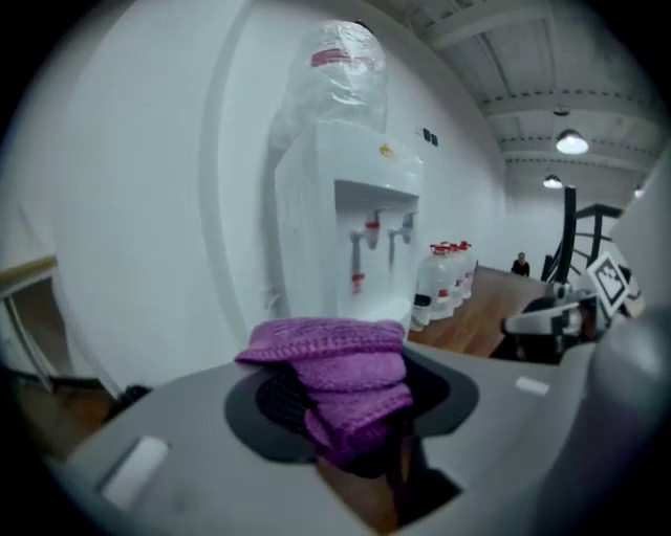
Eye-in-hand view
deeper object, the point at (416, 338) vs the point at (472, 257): The point at (472, 257).
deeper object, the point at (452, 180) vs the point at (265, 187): The point at (452, 180).
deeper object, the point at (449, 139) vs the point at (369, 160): The point at (449, 139).
